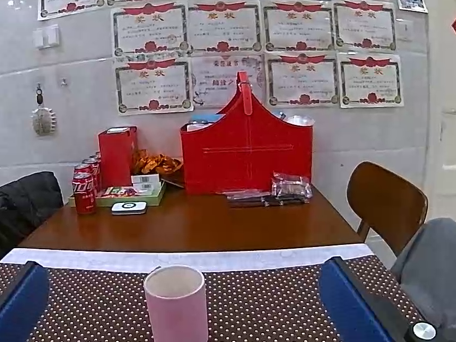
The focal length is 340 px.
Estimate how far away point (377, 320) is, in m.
0.074
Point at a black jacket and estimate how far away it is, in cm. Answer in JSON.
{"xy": [3, 216], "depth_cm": 83.5}
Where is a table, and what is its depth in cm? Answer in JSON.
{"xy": [199, 221], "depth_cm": 86.7}
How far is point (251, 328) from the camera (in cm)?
45.7
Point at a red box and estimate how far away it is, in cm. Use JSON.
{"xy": [117, 156], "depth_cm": 110.8}
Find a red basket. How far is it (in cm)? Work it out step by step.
Position in the image: (245, 153)
Edges: (181, 134), (312, 128)
Apparent span = sqrt((312 - 181)^2 + (134 - 128)^2) = 131 px
Real span ≈ 40.7 cm
Depth = focal length * real span / apparent span = 340 * 40.7 / 131 = 105.6 cm
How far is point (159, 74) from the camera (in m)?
1.170
